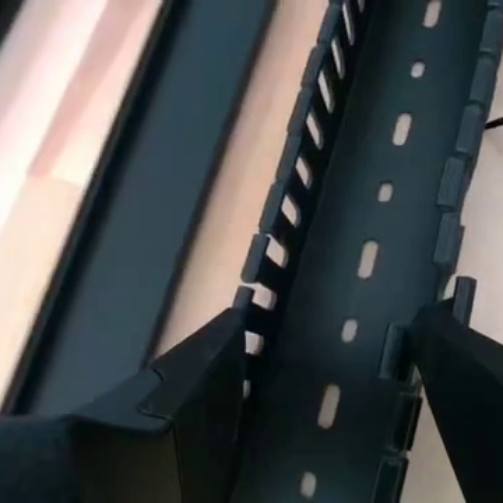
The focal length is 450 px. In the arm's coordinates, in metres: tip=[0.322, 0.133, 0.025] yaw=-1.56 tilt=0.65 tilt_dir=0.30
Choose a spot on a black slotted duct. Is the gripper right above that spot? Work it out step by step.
Black slotted duct: at (379, 252)
Spot straight below the gripper: (344, 337)
Error right in the picture ≈ 0.010 m
Error up in the picture ≈ 0.023 m
Picture right, in the arm's axes = (cos(yaw), sin(yaw)) = (cos(-1.56), sin(-1.56)) = (0.011, -1.000)
Picture up, in the arm's axes = (-sin(yaw), cos(yaw)) = (1.000, 0.011)
Move = error right * picture right + error up * picture up = 0.010 * (0.011, -1.000) + 0.023 * (1.000, 0.011) = (0.023, -0.010) m
Target = tip + move = (0.322, 0.133) + (0.023, -0.010) = (0.345, 0.123) m
Distance to move = sqrt(0.023^2 + (-0.010)^2) = 0.025 m
Lined up (within 0.02 m)? 0.025 >= 0.02, so no
